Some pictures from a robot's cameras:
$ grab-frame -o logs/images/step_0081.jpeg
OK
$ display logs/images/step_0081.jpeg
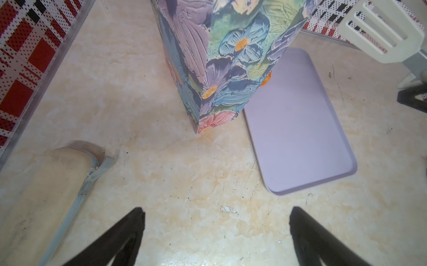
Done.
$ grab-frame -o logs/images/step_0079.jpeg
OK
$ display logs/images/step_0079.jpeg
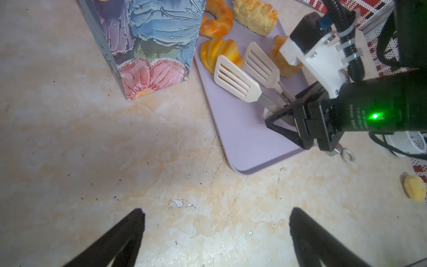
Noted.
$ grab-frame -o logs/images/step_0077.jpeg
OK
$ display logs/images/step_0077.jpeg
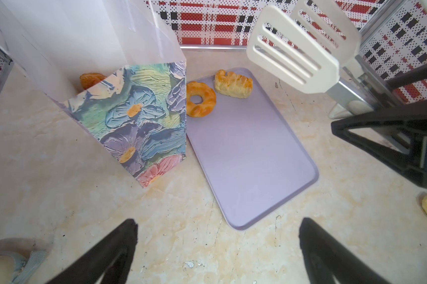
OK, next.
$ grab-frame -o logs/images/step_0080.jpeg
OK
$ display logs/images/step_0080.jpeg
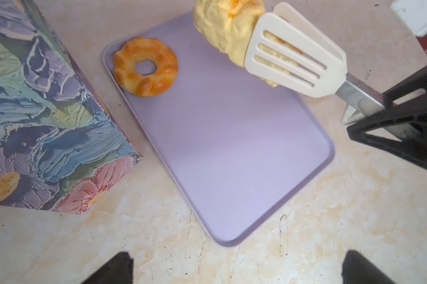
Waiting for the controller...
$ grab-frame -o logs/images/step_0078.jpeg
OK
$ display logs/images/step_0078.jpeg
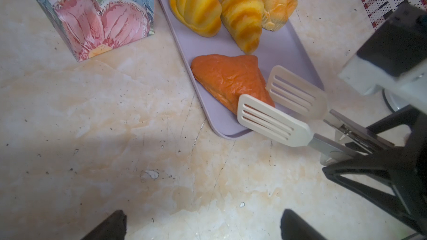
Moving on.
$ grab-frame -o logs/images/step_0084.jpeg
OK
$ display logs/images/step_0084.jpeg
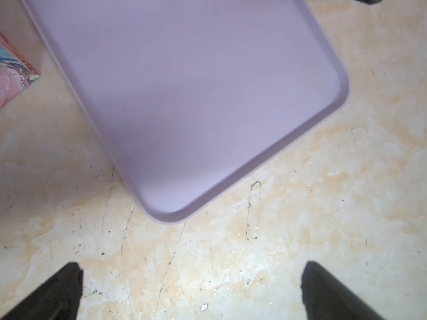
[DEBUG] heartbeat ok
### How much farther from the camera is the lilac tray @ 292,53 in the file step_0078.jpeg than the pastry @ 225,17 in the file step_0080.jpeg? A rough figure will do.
15 cm

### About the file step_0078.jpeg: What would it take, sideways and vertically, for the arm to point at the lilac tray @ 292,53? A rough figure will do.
Right by 19 cm, then up by 7 cm

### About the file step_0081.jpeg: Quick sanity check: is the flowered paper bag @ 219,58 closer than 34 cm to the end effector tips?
Yes

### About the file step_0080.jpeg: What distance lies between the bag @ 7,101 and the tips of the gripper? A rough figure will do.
17 cm

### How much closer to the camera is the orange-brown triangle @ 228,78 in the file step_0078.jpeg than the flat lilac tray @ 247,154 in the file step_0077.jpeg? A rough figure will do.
21 cm

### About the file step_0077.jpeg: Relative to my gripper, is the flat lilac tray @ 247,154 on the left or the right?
Right

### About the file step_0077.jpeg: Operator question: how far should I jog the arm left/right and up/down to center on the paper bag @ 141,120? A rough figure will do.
Left by 9 cm, then up by 1 cm

